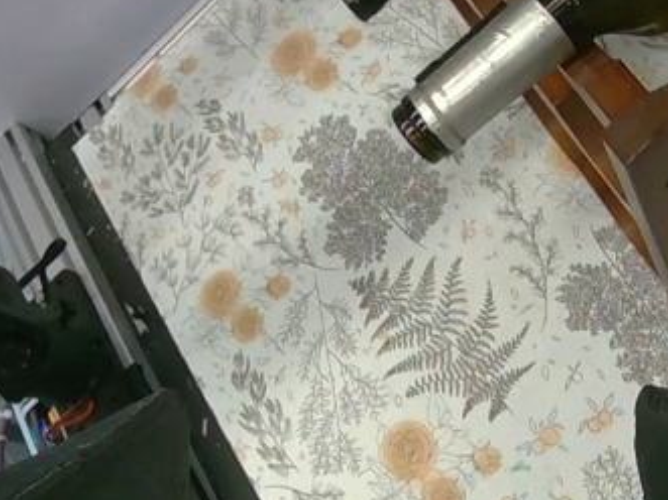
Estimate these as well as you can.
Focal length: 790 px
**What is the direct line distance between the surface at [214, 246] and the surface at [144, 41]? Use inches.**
12.1 in.

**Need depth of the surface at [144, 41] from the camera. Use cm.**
87.4 cm.

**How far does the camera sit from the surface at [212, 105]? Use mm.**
738 mm.

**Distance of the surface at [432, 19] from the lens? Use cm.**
64.8 cm.

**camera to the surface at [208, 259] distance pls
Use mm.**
678 mm.

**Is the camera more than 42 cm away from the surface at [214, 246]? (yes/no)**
Yes.

